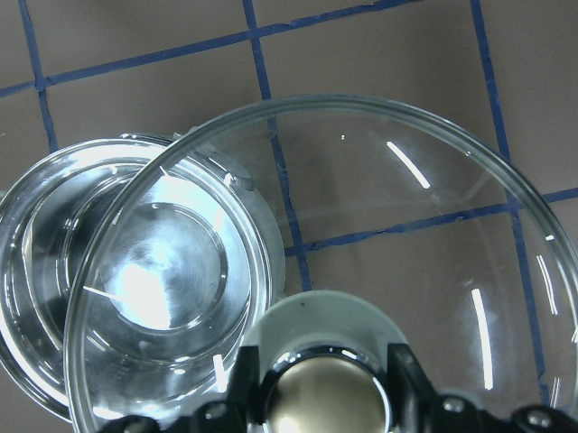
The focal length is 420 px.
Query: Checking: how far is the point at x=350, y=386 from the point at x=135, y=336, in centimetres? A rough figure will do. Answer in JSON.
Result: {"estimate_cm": 32}
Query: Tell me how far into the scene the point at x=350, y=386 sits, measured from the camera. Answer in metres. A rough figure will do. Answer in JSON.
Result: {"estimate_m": 0.13}
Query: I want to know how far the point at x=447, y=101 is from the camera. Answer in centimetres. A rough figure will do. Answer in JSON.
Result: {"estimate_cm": 45}
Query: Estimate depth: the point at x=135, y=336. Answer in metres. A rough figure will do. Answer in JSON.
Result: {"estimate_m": 0.40}
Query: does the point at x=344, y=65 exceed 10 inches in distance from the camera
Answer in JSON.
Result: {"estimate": true}
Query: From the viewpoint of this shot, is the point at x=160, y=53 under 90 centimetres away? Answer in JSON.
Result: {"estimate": true}
